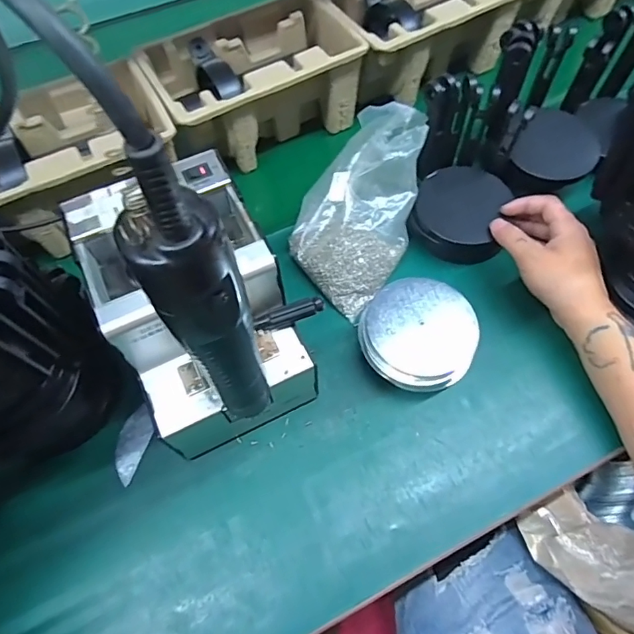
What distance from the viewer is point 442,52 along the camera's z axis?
0.603 metres

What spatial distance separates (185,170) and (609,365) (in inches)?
14.80

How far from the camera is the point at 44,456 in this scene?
0.388 metres

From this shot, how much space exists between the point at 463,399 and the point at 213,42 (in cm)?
46.6

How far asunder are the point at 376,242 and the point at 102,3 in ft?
2.277

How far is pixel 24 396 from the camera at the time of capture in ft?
0.996

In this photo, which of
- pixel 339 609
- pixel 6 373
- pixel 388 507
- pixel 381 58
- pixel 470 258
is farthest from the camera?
pixel 381 58

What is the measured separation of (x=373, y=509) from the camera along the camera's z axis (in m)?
0.382

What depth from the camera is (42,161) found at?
0.436 m

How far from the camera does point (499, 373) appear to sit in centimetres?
43.9

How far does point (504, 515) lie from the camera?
1.242ft

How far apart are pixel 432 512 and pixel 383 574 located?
6.1 cm

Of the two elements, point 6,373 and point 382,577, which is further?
point 382,577

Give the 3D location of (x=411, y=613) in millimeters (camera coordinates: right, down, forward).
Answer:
(105, 328, 521)

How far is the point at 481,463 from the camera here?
39.7cm

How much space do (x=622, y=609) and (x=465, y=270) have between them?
35.6 centimetres

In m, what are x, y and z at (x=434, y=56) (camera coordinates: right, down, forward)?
(0.146, -0.324, 0.586)

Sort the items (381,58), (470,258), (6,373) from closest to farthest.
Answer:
1. (6,373)
2. (470,258)
3. (381,58)

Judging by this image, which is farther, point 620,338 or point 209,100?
point 209,100

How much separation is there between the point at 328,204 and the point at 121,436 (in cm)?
29.5

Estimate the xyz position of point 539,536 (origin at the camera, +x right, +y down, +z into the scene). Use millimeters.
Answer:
(235, 232, 497)

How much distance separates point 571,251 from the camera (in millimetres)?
415
